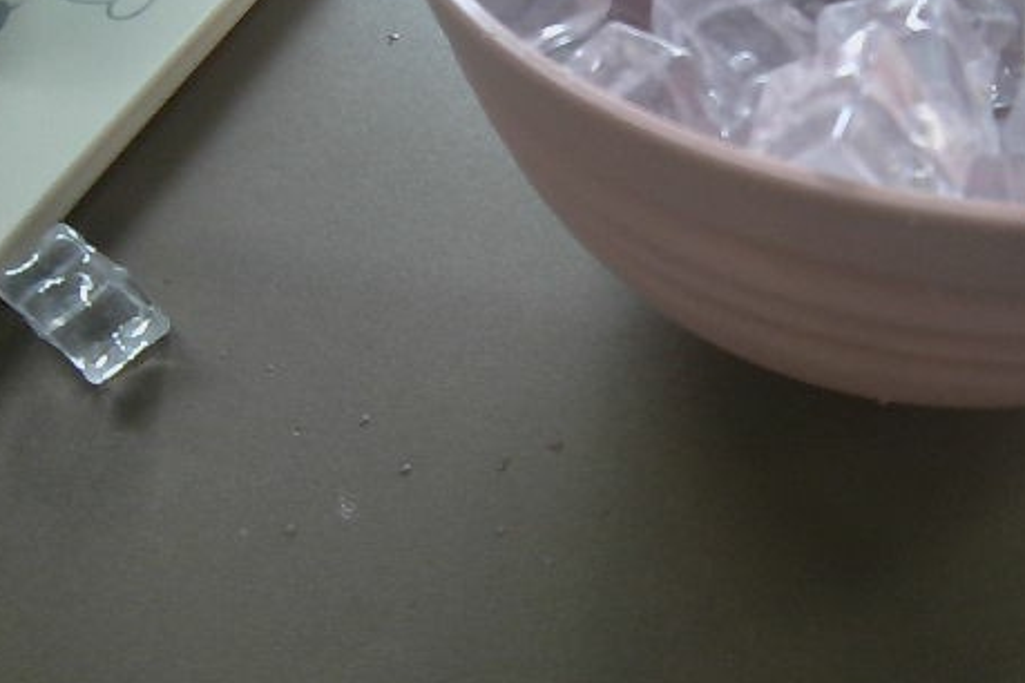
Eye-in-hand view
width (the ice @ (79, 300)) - 0.022 metres
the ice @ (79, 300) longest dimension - 0.030 metres
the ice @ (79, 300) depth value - 0.226 metres
